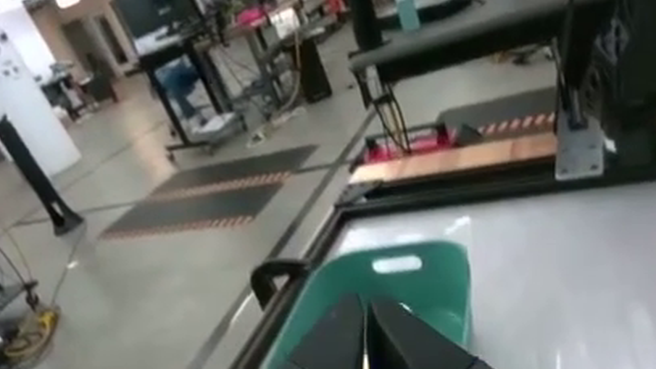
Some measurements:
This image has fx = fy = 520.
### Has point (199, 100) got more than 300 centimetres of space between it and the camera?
yes

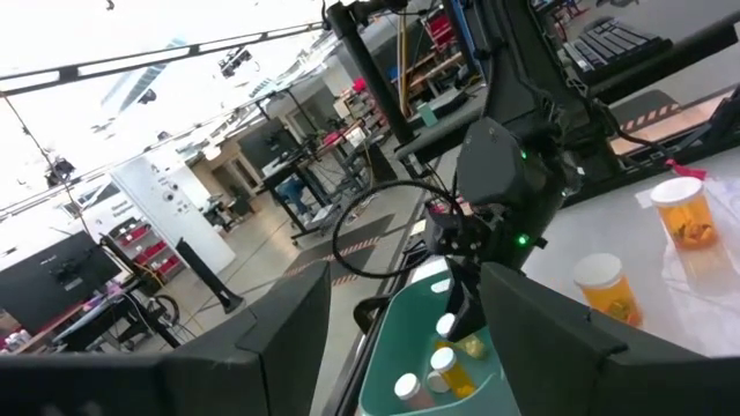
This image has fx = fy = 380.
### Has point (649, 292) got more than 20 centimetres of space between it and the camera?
yes

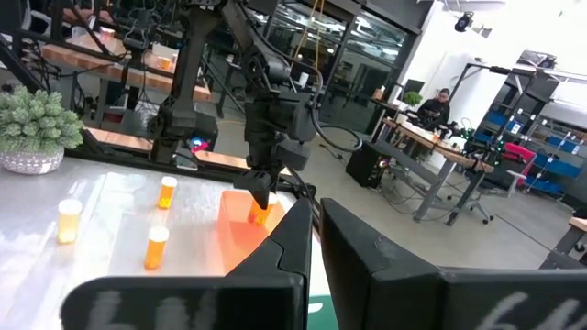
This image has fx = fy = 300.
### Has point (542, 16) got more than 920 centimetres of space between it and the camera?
no

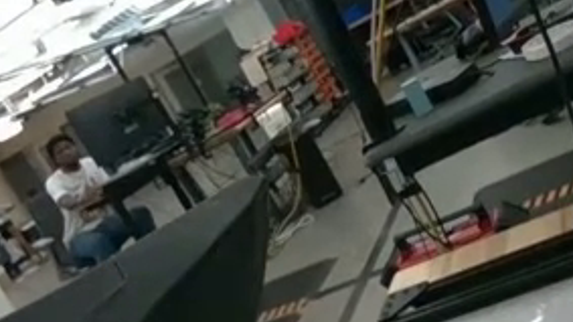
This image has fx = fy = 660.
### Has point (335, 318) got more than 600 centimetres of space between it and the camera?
no

